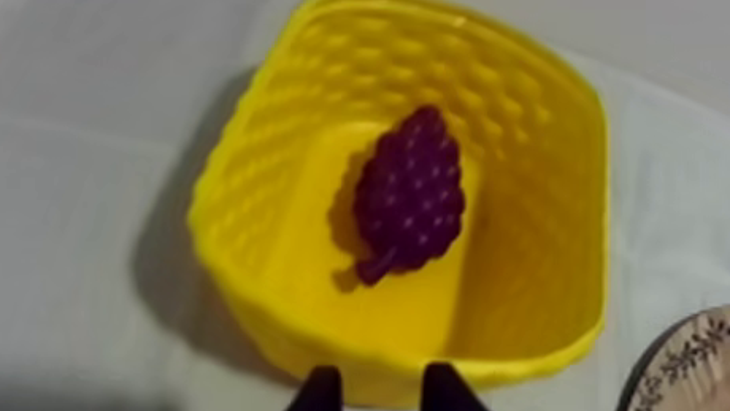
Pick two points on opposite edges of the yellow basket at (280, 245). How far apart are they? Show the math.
True size ≈ 19.3 cm
Edges: (227, 123), (605, 296)
Apparent size = √((605 - 227)² + (296 - 123)²) = 416 px
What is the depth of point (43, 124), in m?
0.386
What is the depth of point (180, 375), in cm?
32.8
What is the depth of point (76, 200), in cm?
36.5
